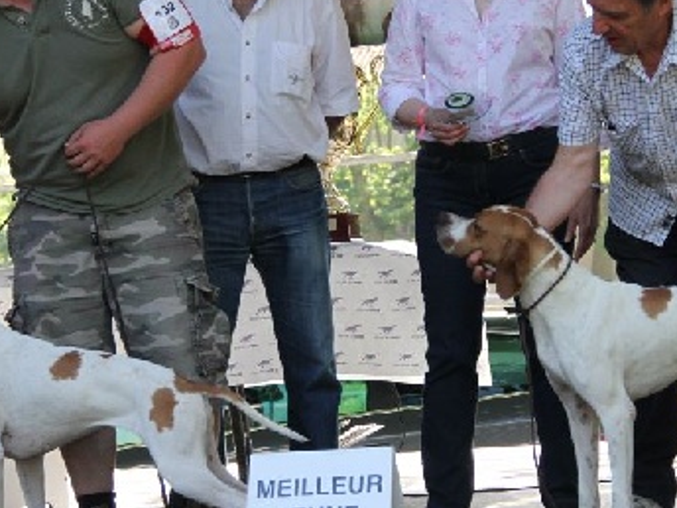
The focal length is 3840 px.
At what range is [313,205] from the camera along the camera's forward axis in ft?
31.7

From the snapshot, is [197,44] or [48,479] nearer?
[197,44]

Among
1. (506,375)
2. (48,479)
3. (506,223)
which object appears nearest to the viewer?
(506,223)

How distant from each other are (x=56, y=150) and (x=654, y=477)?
63.4 inches

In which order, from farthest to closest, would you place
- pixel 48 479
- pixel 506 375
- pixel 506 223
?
pixel 506 375 > pixel 48 479 > pixel 506 223

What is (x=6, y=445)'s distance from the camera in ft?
28.7

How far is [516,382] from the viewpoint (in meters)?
19.0

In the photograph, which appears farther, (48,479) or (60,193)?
(48,479)

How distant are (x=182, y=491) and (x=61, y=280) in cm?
75

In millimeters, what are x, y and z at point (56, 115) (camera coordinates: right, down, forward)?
(-653, -321, 8870)

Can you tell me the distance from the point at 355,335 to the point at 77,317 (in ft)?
13.9

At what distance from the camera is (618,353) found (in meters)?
8.47

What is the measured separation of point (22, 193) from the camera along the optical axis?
29.7ft

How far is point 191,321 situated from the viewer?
904 cm

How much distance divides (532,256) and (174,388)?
84 cm

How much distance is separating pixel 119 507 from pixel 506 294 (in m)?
5.07

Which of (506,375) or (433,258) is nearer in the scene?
(433,258)

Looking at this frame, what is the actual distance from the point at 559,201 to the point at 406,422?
911cm

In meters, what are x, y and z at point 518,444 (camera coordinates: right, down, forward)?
(0.82, 0.86, 17.39)

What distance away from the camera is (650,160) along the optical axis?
8.81 meters

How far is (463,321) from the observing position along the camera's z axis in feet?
30.4

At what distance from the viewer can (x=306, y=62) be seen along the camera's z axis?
966 cm

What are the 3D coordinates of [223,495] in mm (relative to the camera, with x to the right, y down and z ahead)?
(-254, 532, 8474)
